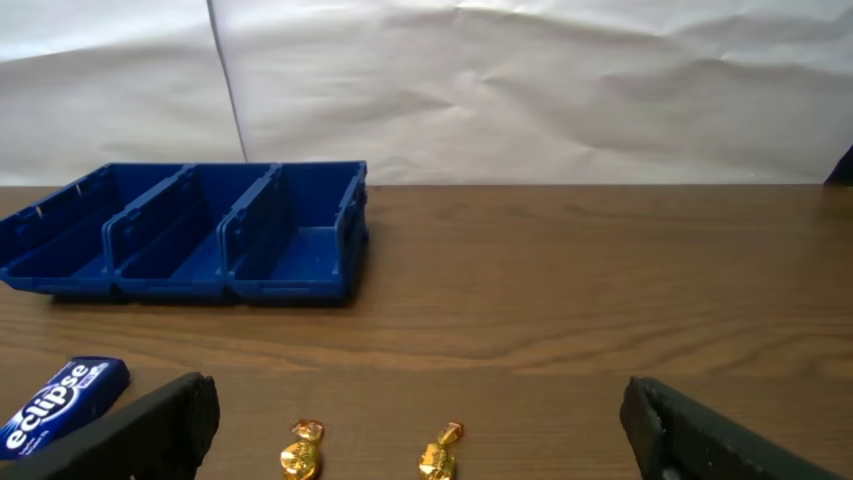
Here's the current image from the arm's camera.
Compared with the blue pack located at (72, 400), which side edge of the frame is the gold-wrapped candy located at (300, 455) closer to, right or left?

right

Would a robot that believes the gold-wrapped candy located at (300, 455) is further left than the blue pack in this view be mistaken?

yes

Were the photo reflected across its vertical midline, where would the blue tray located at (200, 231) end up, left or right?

right

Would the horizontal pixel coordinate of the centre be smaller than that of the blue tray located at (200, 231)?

no

